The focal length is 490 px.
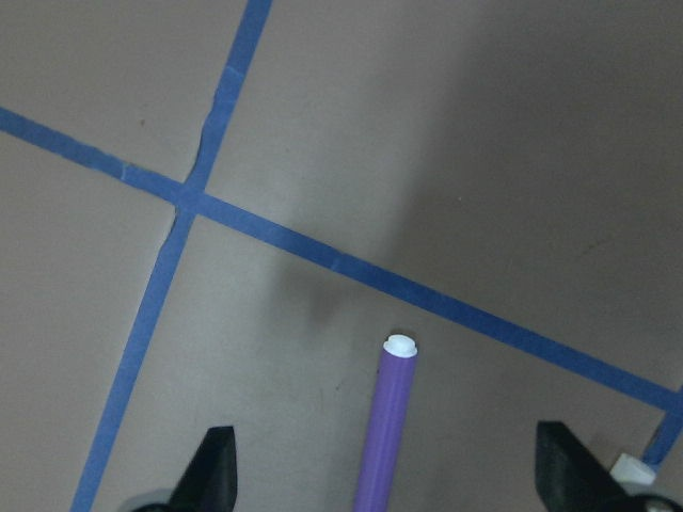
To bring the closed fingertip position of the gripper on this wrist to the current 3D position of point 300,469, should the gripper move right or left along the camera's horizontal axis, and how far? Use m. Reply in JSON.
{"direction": "left", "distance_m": 0.034}

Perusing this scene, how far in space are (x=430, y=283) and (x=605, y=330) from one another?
0.080m

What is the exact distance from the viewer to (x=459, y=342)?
225mm

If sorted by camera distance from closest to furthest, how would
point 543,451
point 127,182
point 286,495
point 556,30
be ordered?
point 543,451
point 556,30
point 127,182
point 286,495

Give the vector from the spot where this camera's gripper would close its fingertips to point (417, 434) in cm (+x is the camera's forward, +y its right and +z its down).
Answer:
(7.4, 2.2, 2.6)

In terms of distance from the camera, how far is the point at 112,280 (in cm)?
23.0

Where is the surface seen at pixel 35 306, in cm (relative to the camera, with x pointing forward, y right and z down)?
(23.4, -14.6, 2.3)

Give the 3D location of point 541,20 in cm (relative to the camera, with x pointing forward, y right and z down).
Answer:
(20.0, 8.0, -9.6)

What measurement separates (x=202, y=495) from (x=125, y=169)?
0.157m

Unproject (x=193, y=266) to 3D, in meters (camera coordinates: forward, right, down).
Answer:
(0.226, -0.069, 0.004)

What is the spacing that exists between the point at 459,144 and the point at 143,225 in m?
0.144

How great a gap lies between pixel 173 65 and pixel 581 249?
19.2 cm

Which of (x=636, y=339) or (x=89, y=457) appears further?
(x=89, y=457)

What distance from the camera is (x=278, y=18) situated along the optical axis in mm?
206

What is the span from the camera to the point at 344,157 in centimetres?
21.4

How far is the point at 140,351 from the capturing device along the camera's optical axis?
0.235 m

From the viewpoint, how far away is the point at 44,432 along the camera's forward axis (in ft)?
0.805

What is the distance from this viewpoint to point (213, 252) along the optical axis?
0.225 meters

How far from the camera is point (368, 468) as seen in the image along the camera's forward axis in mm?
229

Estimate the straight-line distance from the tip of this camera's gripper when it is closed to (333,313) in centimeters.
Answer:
7.5

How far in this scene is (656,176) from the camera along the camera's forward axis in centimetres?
20.7

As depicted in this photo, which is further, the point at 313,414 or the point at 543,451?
the point at 313,414

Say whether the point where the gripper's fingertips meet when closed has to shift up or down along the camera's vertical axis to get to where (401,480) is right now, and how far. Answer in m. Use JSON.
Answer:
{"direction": "down", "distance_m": 0.050}

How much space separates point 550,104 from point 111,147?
0.621ft

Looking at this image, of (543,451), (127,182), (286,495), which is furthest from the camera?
(286,495)

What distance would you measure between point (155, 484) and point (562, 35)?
278mm
